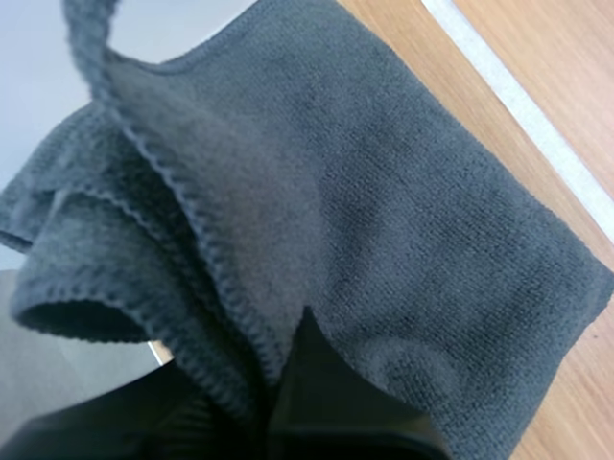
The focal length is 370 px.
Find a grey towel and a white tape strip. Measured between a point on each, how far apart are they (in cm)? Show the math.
Grey towel: at (348, 167), depth ≈ 16.8 cm
White tape strip: at (453, 21), depth ≈ 18.5 cm
Difference in the image plane ≈ 9.3 cm
Depth difference = 18.5 − 16.8 = 1.7 cm
Total distance = √(difference in the image plane² + depth difference²) = √(9.3² + 1.7²) = 9.5 cm
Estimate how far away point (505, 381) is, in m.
0.149
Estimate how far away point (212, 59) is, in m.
0.160
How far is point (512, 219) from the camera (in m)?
0.162
